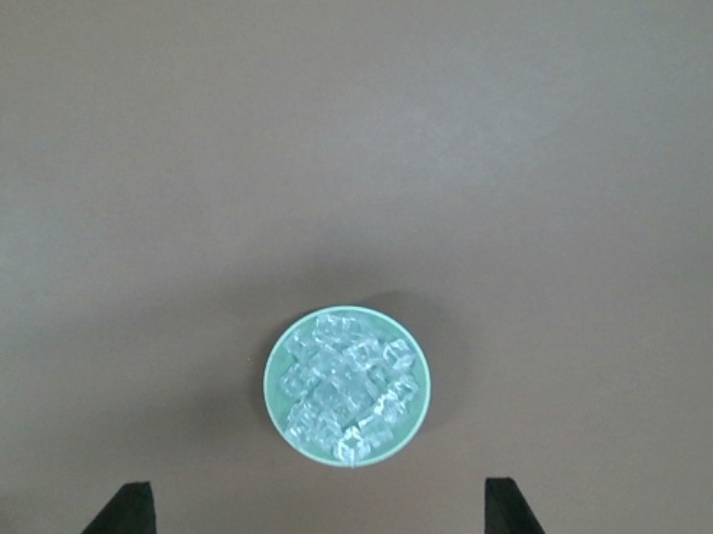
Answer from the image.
Operator: How far from the camera would you say the spot at pixel (450, 180) is? Measure in centimetres. Digits only.
Robot: 47.9
Operator: depth of the spot at pixel (249, 36)
Measure in centimetres. Digits only.
Robot: 46.9
Operator: What distance is there between the spot at pixel (368, 514) and the spot at pixel (450, 180)? Measure in centimetres. Digits only.
Robot: 31.6
